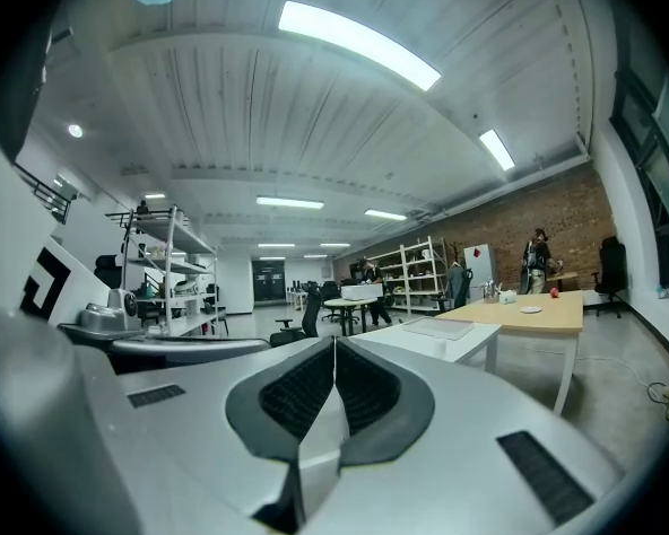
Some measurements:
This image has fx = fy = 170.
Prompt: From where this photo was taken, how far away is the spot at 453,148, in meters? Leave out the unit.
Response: 1.896

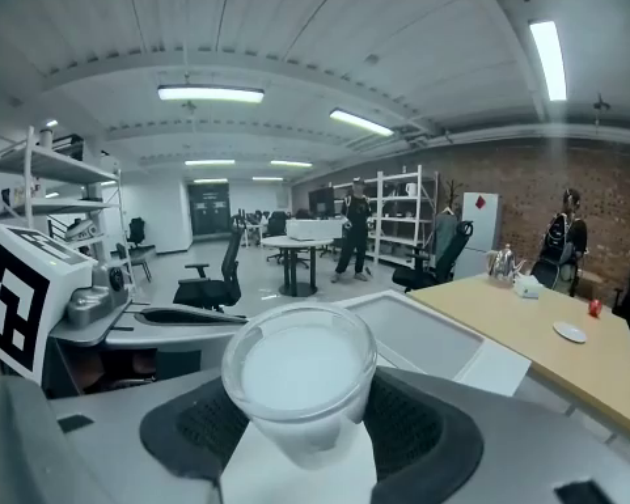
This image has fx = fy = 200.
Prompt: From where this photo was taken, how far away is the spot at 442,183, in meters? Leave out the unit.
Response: 3.414

